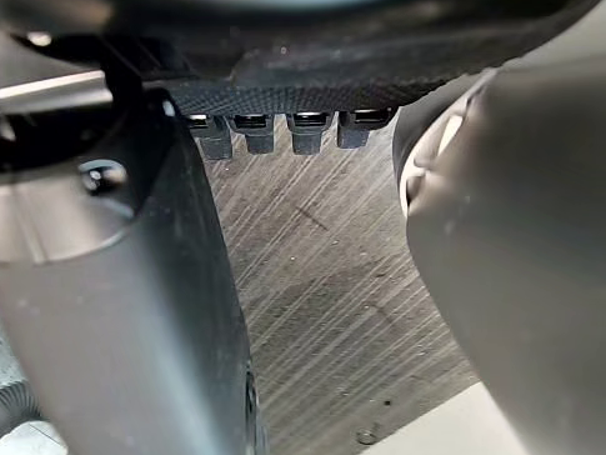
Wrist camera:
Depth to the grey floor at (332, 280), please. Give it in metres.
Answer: 0.741m.
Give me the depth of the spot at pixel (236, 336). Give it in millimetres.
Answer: 82mm.
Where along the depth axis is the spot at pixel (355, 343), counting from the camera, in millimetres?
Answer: 797mm.
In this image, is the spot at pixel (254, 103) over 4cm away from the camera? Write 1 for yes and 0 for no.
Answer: 1
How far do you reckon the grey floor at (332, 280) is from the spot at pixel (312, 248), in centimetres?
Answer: 7.9cm.
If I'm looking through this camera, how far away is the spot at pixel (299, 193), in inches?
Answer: 26.4in.
